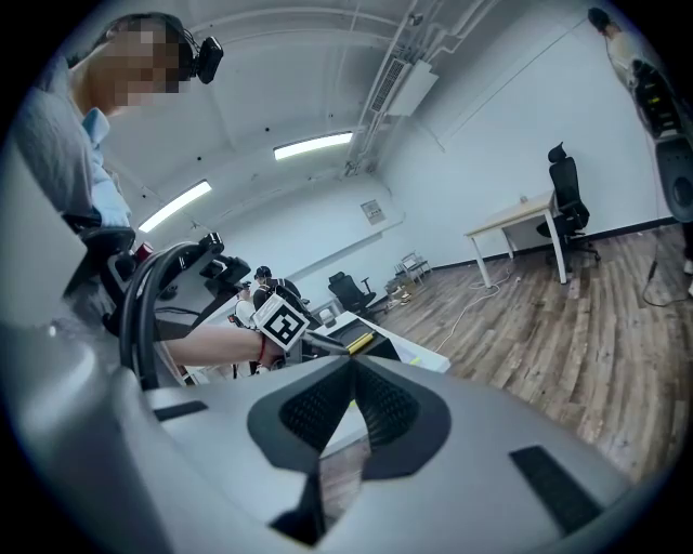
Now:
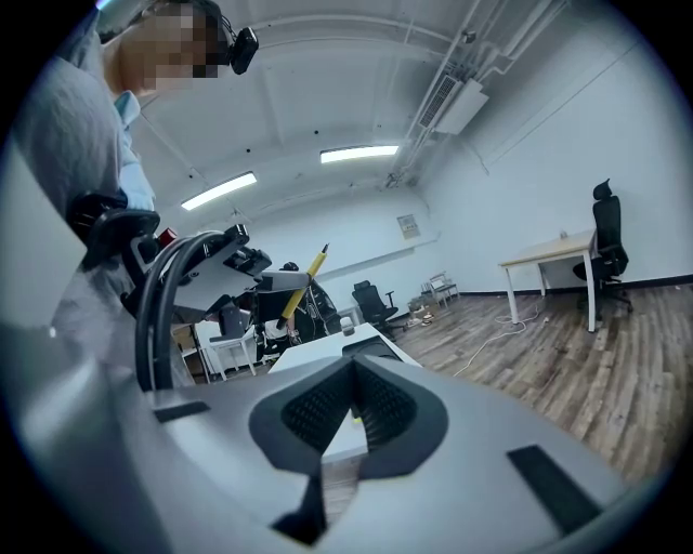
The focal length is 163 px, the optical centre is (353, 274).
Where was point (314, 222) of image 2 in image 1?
[278, 222]
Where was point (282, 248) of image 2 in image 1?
[249, 253]
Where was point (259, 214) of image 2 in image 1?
[219, 223]
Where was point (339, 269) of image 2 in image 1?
[312, 265]
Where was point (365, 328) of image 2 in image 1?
[346, 316]
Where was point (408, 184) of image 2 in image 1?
[367, 170]
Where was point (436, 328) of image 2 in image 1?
[416, 305]
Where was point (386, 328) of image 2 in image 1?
[367, 314]
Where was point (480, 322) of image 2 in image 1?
[455, 292]
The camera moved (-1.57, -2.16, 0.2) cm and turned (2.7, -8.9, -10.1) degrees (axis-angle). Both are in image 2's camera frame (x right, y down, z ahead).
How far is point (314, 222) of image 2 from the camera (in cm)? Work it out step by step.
Same point in image 1: (278, 222)
Lens distortion: small
Without the rotation = (278, 222) rotated by (-2.7, 8.9, 10.1) degrees = (316, 223)
Parallax in x = 316 - 314 = 2 px, too small to triangulate
Estimated depth ~ 330.6 cm
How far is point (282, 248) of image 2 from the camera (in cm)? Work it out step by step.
Same point in image 1: (249, 253)
Lens distortion: too large to triangulate
Estimated depth ~ 317.6 cm
